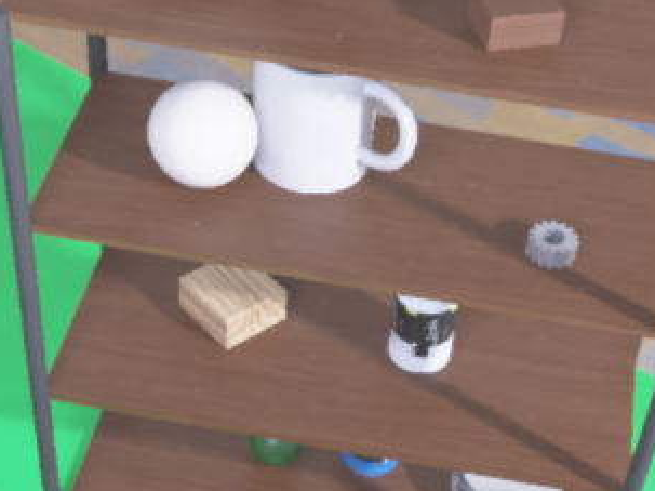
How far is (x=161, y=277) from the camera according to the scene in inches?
42.89

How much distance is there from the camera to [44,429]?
3.328 feet

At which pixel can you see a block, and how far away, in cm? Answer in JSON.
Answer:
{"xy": [232, 301], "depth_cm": 103.5}

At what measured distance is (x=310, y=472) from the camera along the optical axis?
115.4 centimetres

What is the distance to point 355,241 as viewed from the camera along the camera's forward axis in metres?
0.907

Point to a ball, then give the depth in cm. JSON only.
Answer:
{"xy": [202, 133], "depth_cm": 88.9}

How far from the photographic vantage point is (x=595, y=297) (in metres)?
0.883

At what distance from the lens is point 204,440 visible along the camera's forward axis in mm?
1172
